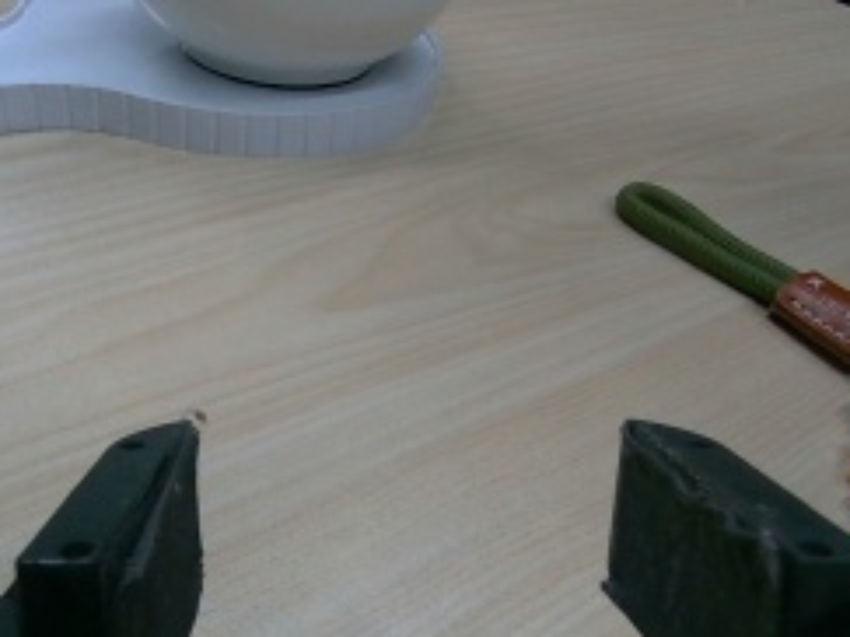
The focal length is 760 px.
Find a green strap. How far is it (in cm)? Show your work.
Position in the image: (652, 208)
Edge pixels: (620, 191), (780, 285)
Span in the image = √((780 - 620)² + (285 - 191)²) = 186 px
Real span ≈ 6.1 cm
Distance from the camera = focal length · real span / span in the image = 760 · 6.1 / 186 = 24.9 cm
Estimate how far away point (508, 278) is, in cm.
23.0
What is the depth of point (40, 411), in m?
0.167
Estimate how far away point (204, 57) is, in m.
0.262
